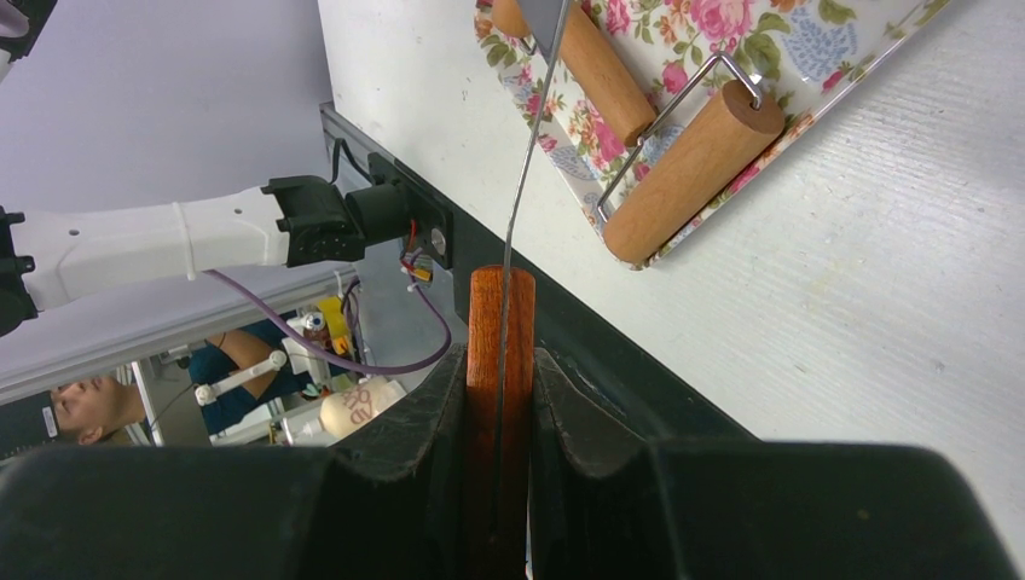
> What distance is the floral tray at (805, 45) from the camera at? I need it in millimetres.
I'd estimate 201 mm.
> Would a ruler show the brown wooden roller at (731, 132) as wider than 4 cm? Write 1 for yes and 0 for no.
0
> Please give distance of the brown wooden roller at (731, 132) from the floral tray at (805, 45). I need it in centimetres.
I'd say 4.2 cm.
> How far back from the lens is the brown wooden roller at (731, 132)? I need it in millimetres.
208 mm from the camera.
